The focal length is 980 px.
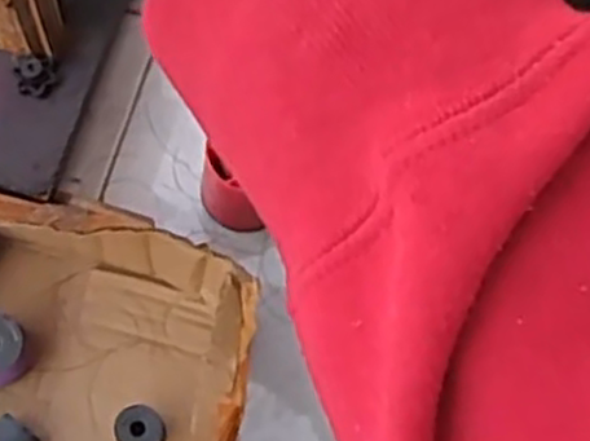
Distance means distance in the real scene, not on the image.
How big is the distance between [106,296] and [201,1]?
1.807ft

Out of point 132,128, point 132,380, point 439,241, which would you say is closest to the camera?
point 439,241

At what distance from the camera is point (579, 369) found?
167 mm

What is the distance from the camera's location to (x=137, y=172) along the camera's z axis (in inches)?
29.84

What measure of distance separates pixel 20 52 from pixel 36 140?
2.63 inches

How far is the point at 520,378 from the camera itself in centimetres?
16.8

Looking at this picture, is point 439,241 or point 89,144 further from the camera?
point 89,144

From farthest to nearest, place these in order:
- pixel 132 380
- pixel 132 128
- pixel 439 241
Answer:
pixel 132 128 → pixel 132 380 → pixel 439 241

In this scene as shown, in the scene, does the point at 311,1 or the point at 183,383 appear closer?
the point at 311,1

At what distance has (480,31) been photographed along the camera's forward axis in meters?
0.18

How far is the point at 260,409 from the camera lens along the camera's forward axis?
0.72 meters

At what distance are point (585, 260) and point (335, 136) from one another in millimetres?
48

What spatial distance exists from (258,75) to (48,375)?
0.56 meters

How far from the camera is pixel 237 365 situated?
607mm

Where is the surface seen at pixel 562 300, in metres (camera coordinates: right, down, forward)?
(0.045, 0.014, 0.171)

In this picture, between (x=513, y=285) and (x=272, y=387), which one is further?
(x=272, y=387)

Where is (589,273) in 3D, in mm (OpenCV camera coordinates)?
(49, 9, 173)

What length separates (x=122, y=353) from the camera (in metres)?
0.71

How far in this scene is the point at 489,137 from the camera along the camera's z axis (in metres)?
0.17

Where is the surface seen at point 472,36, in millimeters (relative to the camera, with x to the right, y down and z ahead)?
(31, -32, 178)

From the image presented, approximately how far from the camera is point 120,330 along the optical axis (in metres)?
0.71

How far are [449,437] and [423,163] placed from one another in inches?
1.87

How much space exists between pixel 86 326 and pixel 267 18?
1.838ft
